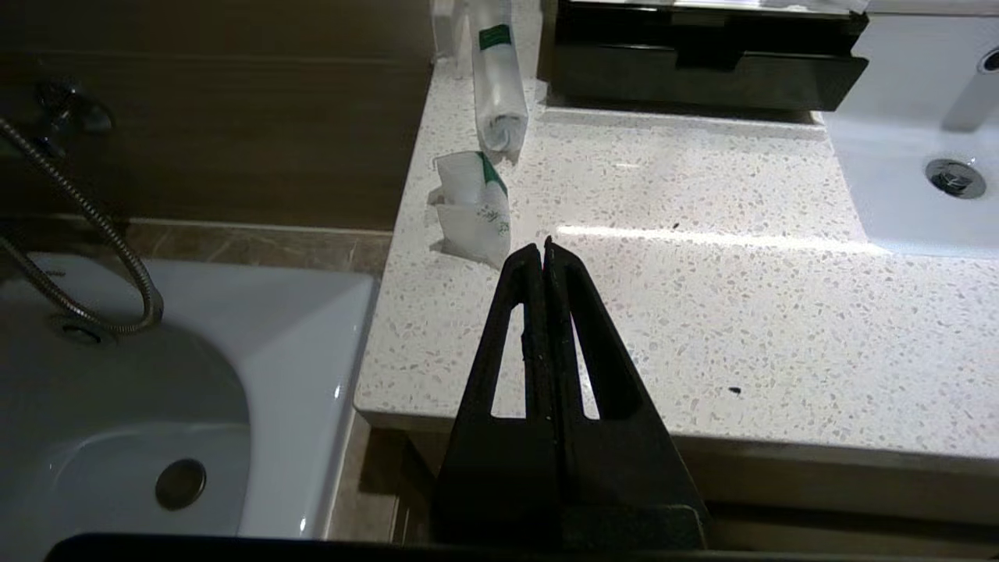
**Question:** I need the width of the small sachet at pixel (472, 207). In m, please. Tell me briefly.
**Answer:** About 0.045 meters, judging by the image.

**Question:** What is the distance between the camera and the long sachet at pixel (498, 86) in m? Tell me briefly.
**Answer:** That's 0.403 meters.

**Question:** Which sits closer to the camera, the small sachet at pixel (472, 207) or the bathtub at pixel (156, 391), in this frame? Tell me briefly.
**Answer:** It's the small sachet.

